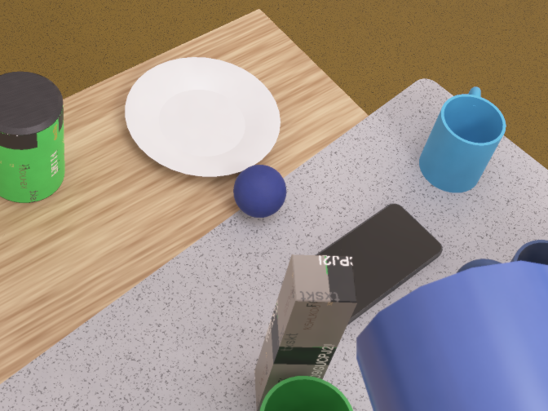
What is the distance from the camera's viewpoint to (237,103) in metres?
1.04

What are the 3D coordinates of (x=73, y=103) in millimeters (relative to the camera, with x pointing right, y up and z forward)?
(-206, 105, 1011)

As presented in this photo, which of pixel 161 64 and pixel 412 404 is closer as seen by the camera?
pixel 412 404

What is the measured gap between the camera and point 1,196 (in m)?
0.93

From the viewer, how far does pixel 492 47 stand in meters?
2.08

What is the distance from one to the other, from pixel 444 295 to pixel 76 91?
149.9cm

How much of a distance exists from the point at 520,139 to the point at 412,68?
26.0cm

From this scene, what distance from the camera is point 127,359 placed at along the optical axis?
0.85m

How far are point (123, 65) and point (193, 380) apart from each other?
1135mm

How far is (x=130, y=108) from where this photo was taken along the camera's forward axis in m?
1.00

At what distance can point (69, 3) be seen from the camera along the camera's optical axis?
6.424 feet

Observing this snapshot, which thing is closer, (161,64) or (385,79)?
(161,64)

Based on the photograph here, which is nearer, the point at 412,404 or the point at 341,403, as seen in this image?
the point at 412,404

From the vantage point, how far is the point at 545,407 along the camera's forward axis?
38.7cm

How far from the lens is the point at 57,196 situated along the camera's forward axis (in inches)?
37.09

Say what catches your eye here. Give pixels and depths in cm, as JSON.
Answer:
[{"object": "phone", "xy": [384, 254], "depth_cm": 95.3}, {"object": "can", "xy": [22, 136], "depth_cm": 84.8}, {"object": "plate", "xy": [202, 117], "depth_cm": 102.3}, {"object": "box", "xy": [306, 320], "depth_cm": 71.7}]

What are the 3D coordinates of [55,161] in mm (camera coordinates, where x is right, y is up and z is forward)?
(-201, 40, 905)

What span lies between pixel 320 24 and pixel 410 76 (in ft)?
0.71
